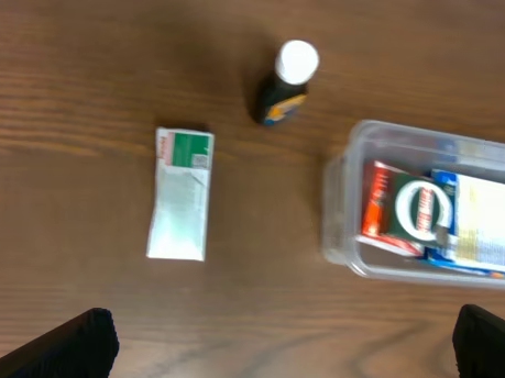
<question>I want to know how far the container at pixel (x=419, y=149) is from the camera.
A) 0.09 m
B) 0.35 m
C) 0.69 m
D) 0.18 m</question>
<answer>B</answer>
<question>what's the side-to-side gap from the fingers to the container
A) left 0.14 m
B) right 0.14 m</question>
<answer>B</answer>
